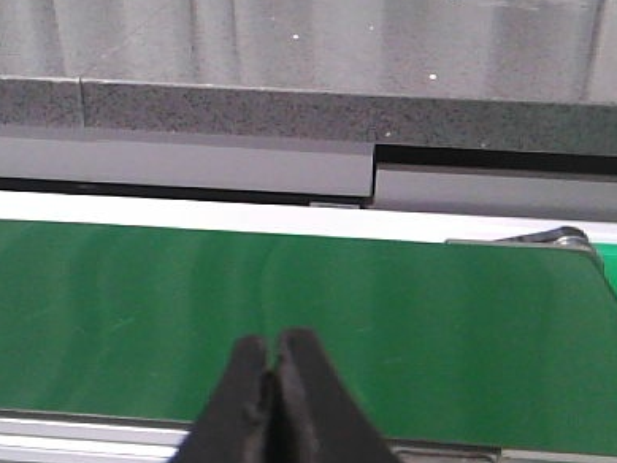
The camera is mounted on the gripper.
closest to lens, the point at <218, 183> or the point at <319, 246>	the point at <319, 246>
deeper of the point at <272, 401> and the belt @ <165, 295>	the belt @ <165, 295>
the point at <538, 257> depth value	407 millimeters
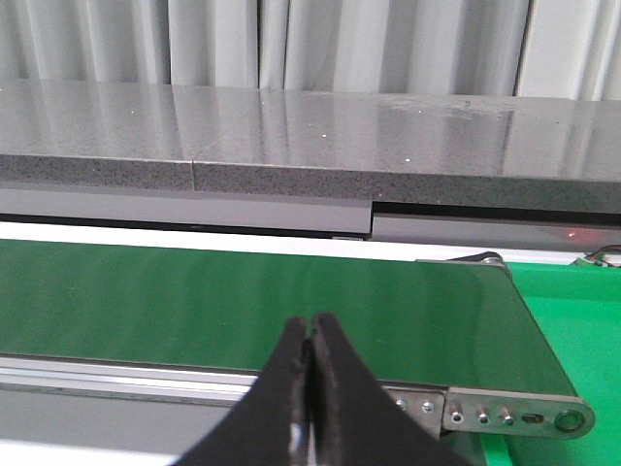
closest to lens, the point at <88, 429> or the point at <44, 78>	the point at <88, 429>
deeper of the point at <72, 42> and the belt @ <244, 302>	the point at <72, 42>
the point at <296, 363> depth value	89 millimeters
